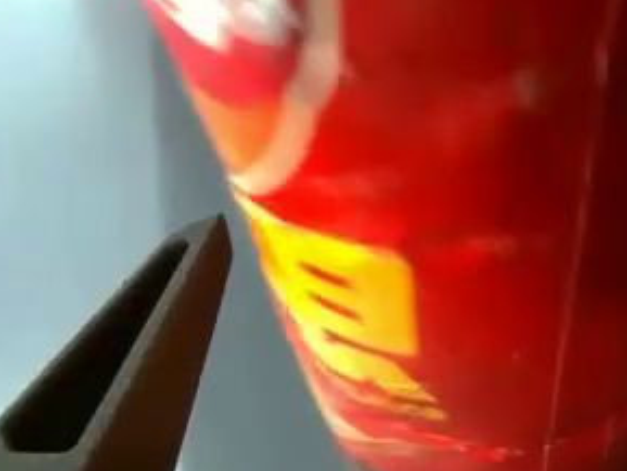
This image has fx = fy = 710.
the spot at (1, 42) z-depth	382 millimeters
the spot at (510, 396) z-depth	83 millimeters
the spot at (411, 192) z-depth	60 millimeters
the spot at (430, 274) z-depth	68 millimeters
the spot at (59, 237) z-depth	278 millimeters
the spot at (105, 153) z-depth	306 millimeters
